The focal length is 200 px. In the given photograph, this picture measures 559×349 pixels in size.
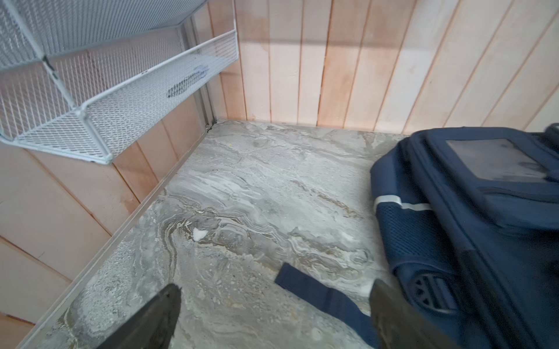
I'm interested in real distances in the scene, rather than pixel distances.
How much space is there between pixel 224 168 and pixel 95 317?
0.795 ft

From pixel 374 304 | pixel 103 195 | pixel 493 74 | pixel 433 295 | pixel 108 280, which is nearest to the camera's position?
pixel 374 304

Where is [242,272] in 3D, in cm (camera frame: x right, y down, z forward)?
(-3.7, 10.4, 23.3)

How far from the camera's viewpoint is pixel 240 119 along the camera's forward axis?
1.767 ft

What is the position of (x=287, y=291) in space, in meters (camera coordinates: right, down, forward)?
(0.015, 0.117, 0.217)

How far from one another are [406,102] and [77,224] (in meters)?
0.63

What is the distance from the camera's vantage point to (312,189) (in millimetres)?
323

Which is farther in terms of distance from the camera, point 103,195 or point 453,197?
point 103,195

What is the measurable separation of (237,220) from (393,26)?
42.9 centimetres

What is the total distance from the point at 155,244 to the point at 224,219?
0.09 m

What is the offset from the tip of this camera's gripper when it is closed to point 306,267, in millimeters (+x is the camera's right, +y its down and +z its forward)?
(40, 48, 142)

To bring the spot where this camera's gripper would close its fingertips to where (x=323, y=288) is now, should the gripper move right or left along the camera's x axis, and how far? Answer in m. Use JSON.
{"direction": "right", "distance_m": 0.055}

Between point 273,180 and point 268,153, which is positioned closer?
point 273,180

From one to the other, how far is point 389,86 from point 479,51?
145 mm

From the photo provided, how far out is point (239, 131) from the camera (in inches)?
18.10

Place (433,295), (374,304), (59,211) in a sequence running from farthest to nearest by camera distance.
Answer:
(59,211) → (433,295) → (374,304)

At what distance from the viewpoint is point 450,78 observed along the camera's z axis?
0.39 meters

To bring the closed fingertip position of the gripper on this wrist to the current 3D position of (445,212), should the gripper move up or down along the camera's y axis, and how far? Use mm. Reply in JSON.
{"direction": "up", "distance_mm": 19}

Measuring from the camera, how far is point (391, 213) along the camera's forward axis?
234 millimetres

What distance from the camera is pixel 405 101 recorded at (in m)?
0.43

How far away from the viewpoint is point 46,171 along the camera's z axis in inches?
9.26

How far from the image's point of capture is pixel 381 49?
384mm

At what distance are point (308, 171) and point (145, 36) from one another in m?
0.34

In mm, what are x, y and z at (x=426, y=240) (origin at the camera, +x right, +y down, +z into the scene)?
(166, 62, 212)

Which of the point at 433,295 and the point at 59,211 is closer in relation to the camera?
the point at 433,295

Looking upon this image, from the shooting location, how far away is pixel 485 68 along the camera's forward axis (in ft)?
1.21

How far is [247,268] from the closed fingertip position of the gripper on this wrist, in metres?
0.15
